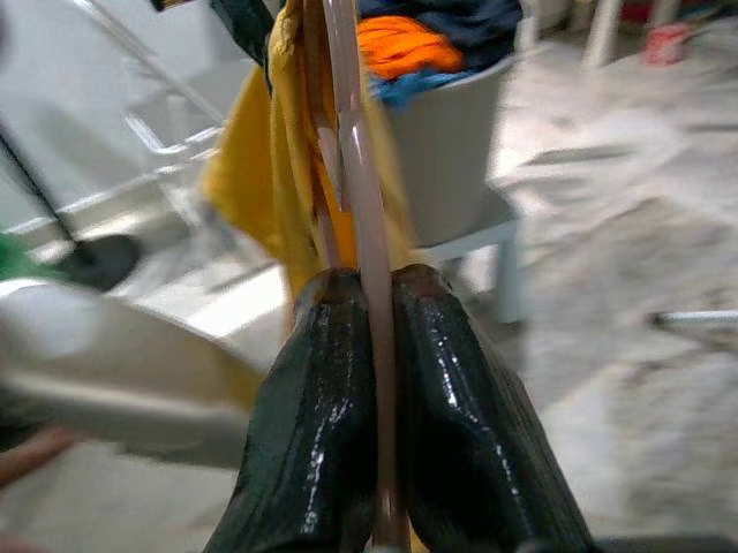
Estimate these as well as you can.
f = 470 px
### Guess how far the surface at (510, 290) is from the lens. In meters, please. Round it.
0.97 m

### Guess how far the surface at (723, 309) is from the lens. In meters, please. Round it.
0.97 m

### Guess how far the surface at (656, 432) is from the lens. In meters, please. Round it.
0.83 m

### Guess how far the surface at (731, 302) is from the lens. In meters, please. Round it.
0.98 m

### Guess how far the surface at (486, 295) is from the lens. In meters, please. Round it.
1.09 m

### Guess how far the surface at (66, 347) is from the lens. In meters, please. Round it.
0.27 m

